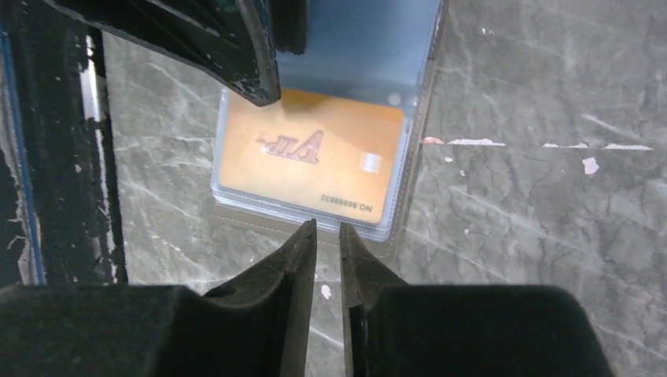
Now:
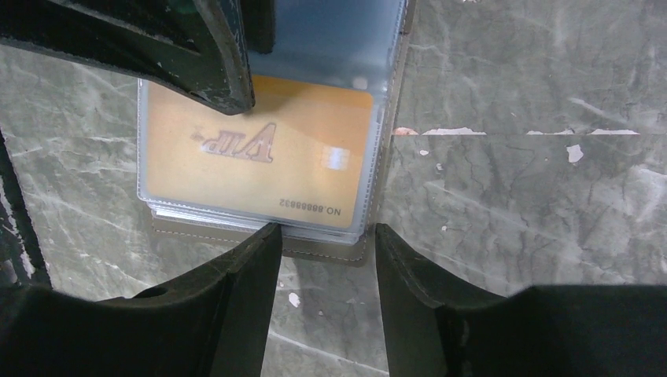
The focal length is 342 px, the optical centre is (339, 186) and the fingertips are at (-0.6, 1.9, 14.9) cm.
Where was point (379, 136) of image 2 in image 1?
[407, 145]
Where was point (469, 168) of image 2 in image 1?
[490, 175]
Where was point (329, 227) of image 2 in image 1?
[361, 221]
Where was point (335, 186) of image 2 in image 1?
[368, 186]
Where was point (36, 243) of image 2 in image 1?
[120, 223]
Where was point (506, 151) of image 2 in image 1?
[524, 161]
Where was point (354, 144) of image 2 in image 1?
[386, 152]
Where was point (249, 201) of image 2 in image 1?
[296, 195]
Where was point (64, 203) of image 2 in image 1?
[147, 191]
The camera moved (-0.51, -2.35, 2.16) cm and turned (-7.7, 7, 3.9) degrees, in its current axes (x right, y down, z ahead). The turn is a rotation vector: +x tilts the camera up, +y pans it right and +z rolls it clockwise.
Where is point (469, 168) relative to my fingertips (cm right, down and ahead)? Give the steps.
In image 1: (490, 175)
Lens distortion: small
Without the rotation = (490, 175) rotated by (7.7, -7, -3.9) degrees = (442, 121)
Shift in y = 121 - 168 = -47 px
Pixels from centre = 121 - 186 = -65 px
Depth = (focal length · move down - pixels from centre · move ahead) / shift = (342 · (-2.35) - (-65) · 2.16) / (-47) = (-803.7 - (-140.4)) / (-47) = -663.3 / (-47) = 14.1 cm
Right of the camera = (x - centre x) · depth / focal length = (469 - 339) · 14.1 / 342 = 5.4 cm
Down from the camera = (y - centre y) · depth / focal length = (168 - 186) · 14.1 / 342 = -0.7 cm
Offset = (right, down, depth) - fingertips = (5.4, -0.7, 14.1) - (-0.6, 1.9, 14.9) = (6.0, -2.6, -0.8) cm
Is that point where the fingertips would close? no
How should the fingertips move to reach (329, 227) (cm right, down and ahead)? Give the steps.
In image 1: (361, 221)
Lens distortion: small
Without the rotation = (361, 221) rotated by (7.7, -7, -3.9) degrees = (320, 175)
Shift in y = 175 - 227 = -52 px
Pixels from centre = 175 - 186 = -11 px
Depth = (focal length · move down - pixels from centre · move ahead) / shift = (342 · (-2.35) - (-11) · 2.16) / (-52) = (-803.7 - (-23.76)) / (-52) = -779.94 / (-52) = 15.0 cm
Right of the camera = (x - centre x) · depth / focal length = (329 - 339) · 15.0 / 342 = -0.4 cm
Down from the camera = (y - centre y) · depth / focal length = (227 - 186) · 15.0 / 342 = 1.8 cm
Offset = (right, down, depth) - fingertips = (-0.4, 1.8, 15.0) - (-0.6, 1.9, 14.9) = (0.2, -0.1, 0.1) cm
Is that point where the fingertips would close? yes
